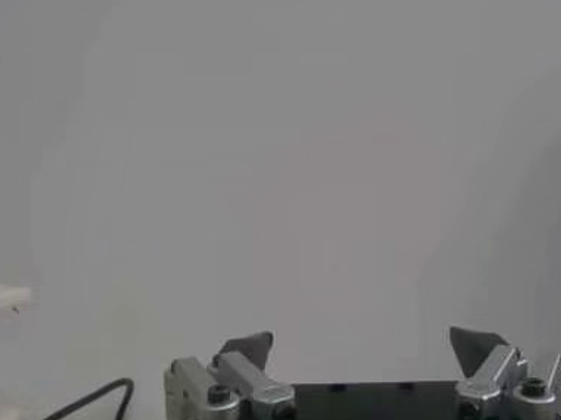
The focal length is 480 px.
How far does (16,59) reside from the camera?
54.3 cm

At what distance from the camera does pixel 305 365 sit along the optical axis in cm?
54.1

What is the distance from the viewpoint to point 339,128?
1.850ft

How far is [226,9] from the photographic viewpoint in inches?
21.92

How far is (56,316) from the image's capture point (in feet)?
1.748

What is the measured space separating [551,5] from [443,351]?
0.462 meters

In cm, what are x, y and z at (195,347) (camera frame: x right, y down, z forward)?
(-9.0, 15.0, 53.4)

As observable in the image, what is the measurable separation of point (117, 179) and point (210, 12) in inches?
8.17

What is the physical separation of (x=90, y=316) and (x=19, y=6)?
326 mm

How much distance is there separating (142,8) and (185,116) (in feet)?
0.396

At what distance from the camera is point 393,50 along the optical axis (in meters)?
0.571

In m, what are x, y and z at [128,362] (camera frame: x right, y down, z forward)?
(-0.160, 0.162, 0.532)

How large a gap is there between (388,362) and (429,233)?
0.161 metres

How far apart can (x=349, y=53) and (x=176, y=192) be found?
253 mm

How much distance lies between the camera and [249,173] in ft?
1.819

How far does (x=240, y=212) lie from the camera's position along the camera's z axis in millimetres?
552

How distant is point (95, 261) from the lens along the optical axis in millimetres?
539

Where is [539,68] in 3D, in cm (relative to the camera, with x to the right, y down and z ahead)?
(33.1, -18.3, 58.5)
